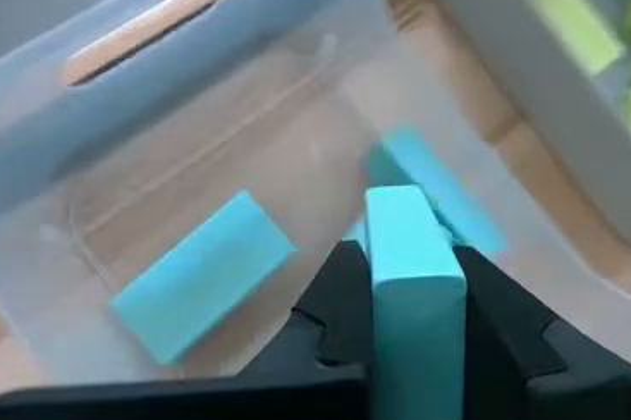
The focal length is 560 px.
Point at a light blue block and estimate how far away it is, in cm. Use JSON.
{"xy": [176, 302], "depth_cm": 19.2}
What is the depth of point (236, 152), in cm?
22.5
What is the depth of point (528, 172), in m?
0.252
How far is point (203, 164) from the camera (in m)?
0.221
